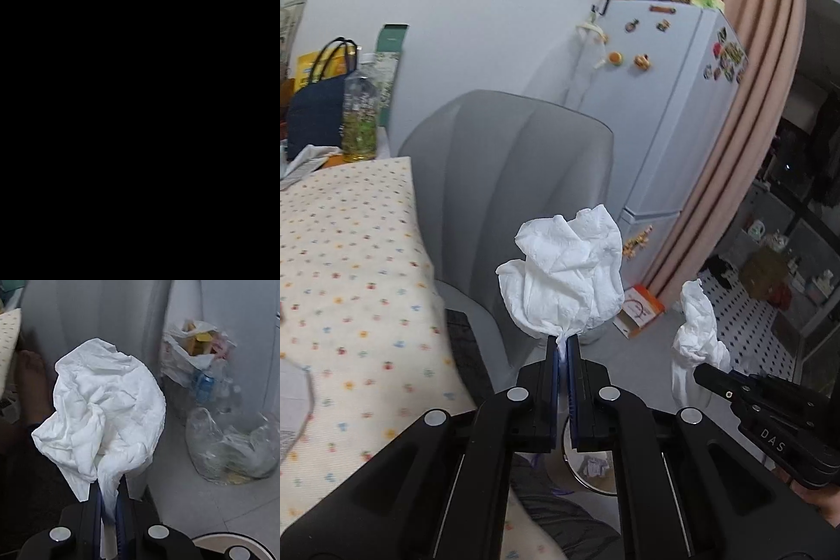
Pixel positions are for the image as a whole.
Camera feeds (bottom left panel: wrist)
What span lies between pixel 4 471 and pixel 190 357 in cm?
75.4

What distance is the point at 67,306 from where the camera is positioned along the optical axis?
55.7 cm

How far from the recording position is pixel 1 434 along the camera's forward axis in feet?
1.87

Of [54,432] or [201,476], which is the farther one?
[201,476]

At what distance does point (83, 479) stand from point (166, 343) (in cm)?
107.4

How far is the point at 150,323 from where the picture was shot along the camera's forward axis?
1.065ft

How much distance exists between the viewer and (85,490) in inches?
4.54

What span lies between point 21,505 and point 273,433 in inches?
29.15

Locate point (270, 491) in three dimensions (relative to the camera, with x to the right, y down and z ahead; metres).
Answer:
(0.513, 0.275, 0.912)

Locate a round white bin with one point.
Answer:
(254,549)

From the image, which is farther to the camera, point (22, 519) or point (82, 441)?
point (22, 519)

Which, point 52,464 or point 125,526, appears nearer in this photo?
point 125,526

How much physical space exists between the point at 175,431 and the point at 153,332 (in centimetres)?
89.4

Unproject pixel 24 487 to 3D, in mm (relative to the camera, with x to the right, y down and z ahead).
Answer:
(-195, 117, 412)

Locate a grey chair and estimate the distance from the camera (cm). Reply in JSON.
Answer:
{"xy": [104, 290], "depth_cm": 47.9}

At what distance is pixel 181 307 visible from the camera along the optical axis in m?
1.12

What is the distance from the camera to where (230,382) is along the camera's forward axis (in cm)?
105.4

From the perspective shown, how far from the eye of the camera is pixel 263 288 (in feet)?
2.30

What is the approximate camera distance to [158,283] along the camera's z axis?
0.32 metres
